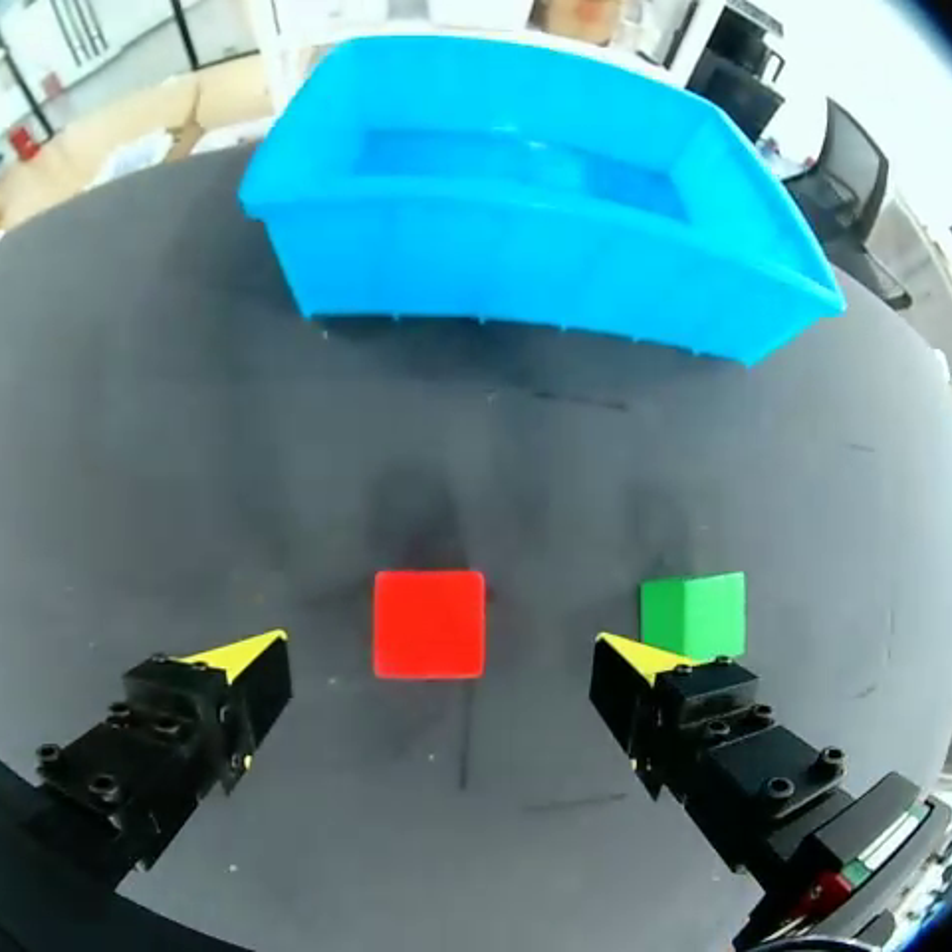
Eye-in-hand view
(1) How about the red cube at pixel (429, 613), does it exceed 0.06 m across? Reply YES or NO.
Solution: NO
